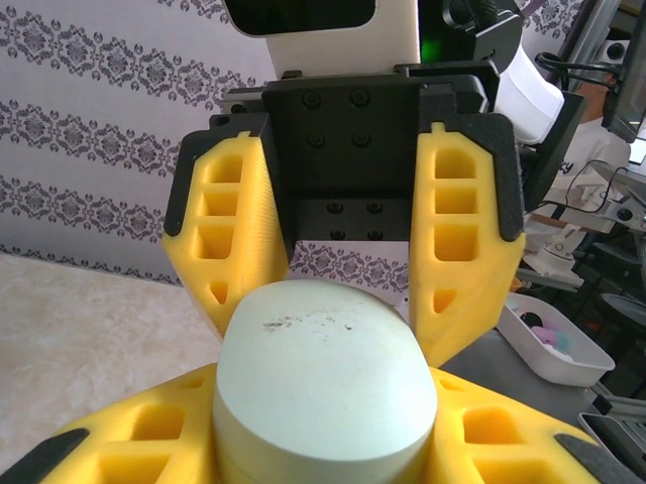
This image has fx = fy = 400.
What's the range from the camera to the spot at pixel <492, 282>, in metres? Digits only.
0.09
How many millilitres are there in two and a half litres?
There are 2,500 millilitres in two and a half litres.
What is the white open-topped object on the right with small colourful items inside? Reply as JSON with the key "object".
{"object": "plastic bin"}
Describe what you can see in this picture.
Yellow gripper fingers surround a smooth, pale greenish-white object, with another yellow-fingered gripper facing the camera, patterned wallpaper behind, and a white bin and robotic equipment on the right.
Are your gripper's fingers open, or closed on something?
Closed on a pale object
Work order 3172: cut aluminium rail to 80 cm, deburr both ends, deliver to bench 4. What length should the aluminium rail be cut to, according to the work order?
The aluminium rail should be cut to 80 cm.
